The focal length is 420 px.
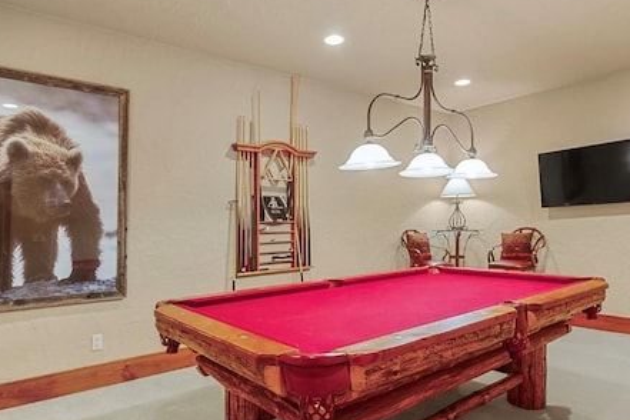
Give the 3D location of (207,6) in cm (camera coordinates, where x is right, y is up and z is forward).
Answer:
(-73, 138, 283)

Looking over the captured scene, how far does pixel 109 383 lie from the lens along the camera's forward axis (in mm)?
2996

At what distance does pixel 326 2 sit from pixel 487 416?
279 centimetres

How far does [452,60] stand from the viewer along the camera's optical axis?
389 cm

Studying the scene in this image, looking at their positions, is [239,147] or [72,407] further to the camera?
[239,147]

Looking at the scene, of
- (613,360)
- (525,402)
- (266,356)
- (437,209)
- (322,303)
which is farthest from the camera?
(437,209)

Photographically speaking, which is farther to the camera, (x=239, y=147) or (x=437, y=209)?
(x=437, y=209)

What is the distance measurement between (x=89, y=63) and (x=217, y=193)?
137cm

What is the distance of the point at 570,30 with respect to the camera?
3.32 m

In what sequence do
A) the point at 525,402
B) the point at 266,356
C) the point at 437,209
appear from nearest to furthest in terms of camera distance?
1. the point at 266,356
2. the point at 525,402
3. the point at 437,209

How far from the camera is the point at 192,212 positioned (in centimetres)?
351

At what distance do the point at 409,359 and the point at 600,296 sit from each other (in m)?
1.81

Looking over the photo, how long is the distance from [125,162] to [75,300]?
42.0 inches

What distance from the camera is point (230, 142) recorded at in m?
3.74

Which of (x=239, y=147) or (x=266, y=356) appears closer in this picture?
(x=266, y=356)

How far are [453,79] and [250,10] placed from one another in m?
2.43

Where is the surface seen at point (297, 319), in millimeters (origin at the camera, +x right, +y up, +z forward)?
(-74, -459, 1741)

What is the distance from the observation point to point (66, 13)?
2872 millimetres

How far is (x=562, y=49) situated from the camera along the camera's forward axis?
12.1 ft

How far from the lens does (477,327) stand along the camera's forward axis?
151cm

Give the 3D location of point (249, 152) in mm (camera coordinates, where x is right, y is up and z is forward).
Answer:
(-607, 528, 3816)

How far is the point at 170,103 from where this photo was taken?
11.2 feet

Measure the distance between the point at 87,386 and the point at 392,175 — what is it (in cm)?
376
